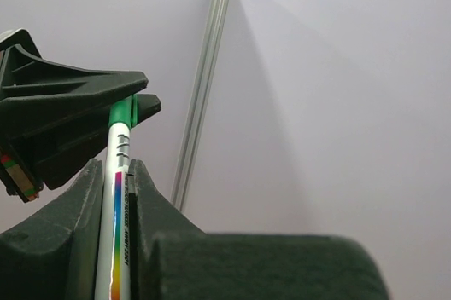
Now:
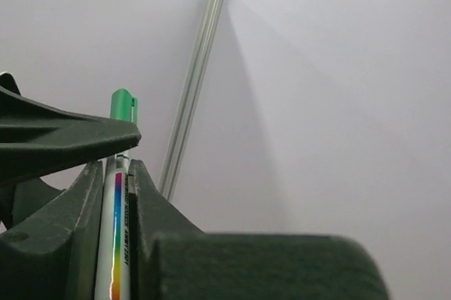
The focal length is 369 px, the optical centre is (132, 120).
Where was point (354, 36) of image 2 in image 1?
[367, 11]
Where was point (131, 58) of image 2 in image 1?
[141, 48]
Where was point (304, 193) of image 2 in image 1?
[322, 174]
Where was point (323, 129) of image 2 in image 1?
[338, 108]
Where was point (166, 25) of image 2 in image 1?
[175, 13]
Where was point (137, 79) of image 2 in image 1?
[148, 69]
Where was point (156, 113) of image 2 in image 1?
[170, 102]
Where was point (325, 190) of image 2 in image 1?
[342, 170]
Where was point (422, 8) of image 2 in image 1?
out of view
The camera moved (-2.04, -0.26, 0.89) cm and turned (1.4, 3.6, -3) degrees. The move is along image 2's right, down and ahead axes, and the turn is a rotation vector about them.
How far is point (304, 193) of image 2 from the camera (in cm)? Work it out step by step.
In image 1: (322, 174)
Lens distortion: small
Corrected for the turn = (322, 174) rotated by (-1.4, -3.6, 3) degrees = (291, 191)
Disparity in x = 291 - 304 = -13 px
Pixels from centre = 291 - 132 = 159 px
Depth = (focal length × move right - pixels from centre × move ahead) / disparity = (369 × (-2.04) - 159 × 0.89) / (-13) = (-752.76 - 141.51) / (-13) = -894.27 / (-13) = 68.8 cm
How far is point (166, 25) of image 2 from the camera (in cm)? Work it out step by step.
In image 1: (175, 13)
Lens distortion: small
Corrected for the turn = (175, 13) rotated by (-1.4, -3.6, 3) degrees = (157, 25)
Disparity in x = 157 - 166 = -9 px, too small to triangulate
Estimated depth ≈ 83.1 cm
